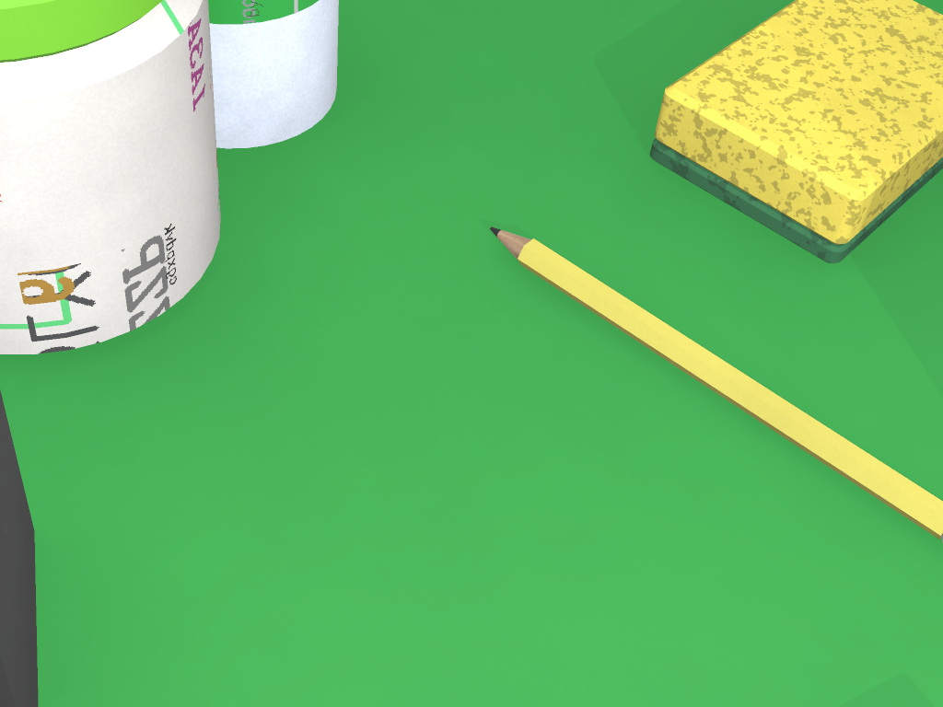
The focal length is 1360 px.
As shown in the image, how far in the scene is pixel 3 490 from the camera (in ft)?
0.788

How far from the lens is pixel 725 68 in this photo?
380 mm

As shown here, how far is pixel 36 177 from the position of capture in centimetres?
27.5

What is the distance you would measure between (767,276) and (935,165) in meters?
0.071

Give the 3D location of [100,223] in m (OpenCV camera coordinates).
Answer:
(-0.079, -0.028, 0.291)

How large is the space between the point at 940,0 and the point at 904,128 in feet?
0.396

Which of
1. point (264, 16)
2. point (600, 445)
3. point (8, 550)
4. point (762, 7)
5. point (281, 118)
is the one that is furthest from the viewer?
point (762, 7)

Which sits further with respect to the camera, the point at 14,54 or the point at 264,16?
the point at 264,16

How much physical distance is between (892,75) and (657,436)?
5.55 inches

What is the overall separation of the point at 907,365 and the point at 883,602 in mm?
74

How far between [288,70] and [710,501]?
161 millimetres

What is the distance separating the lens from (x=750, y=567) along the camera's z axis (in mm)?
295

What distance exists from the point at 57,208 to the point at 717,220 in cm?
17.9

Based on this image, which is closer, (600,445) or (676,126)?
(600,445)

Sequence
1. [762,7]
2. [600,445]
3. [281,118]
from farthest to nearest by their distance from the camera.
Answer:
1. [762,7]
2. [281,118]
3. [600,445]

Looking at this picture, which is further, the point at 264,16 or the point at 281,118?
the point at 281,118

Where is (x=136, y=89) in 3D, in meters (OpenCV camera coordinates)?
(-0.068, -0.053, 0.275)

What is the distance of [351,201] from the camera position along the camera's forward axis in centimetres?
36.5

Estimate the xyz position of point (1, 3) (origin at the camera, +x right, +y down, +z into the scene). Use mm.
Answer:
(-86, -64, 250)

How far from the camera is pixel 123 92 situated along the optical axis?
0.273 metres

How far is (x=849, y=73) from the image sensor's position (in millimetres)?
384

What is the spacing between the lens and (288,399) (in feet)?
1.036

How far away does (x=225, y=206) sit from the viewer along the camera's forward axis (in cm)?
35.9
